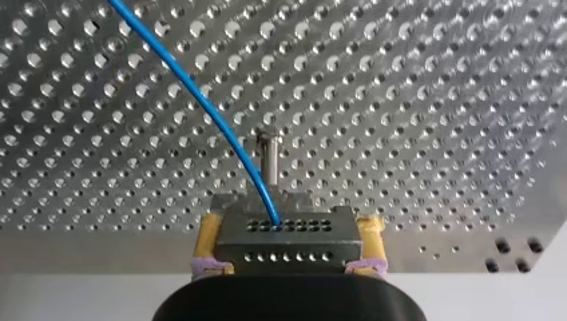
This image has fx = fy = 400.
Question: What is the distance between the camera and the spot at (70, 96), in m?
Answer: The depth is 0.268 metres.

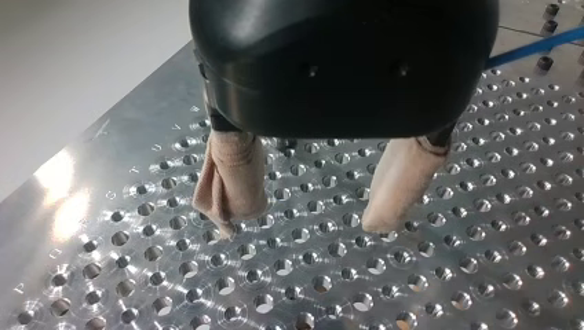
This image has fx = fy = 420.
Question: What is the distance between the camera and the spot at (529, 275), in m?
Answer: The depth is 0.198 metres.

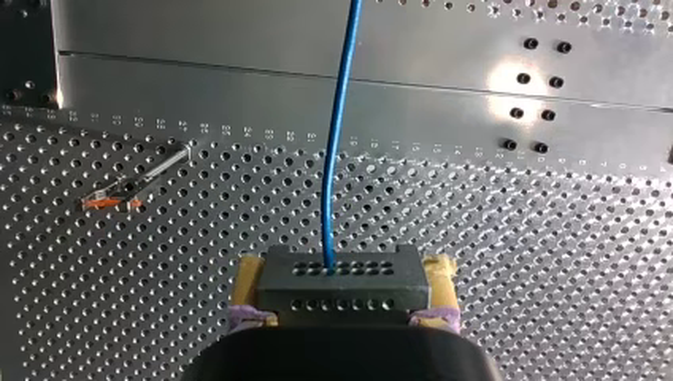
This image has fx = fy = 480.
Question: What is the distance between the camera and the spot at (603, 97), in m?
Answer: The depth is 0.443 metres.

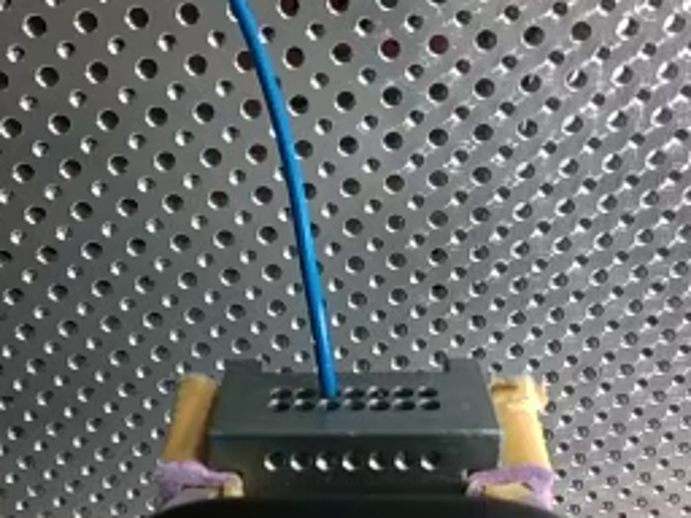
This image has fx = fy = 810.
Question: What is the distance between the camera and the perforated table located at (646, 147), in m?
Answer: The depth is 0.377 metres.

